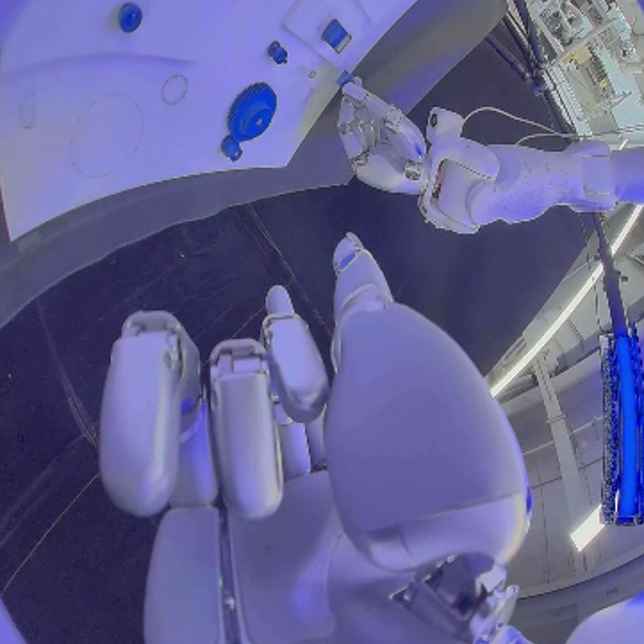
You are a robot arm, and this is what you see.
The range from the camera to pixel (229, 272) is eighty-one centimetres.
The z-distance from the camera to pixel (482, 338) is one hundred seven centimetres.
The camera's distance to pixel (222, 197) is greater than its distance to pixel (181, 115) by seventeen centimetres.
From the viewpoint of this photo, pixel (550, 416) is one hundred sixty-four centimetres away.
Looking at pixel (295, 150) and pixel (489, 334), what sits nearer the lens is pixel (295, 150).
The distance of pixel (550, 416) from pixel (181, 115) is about two hundred ninety-seven centimetres.
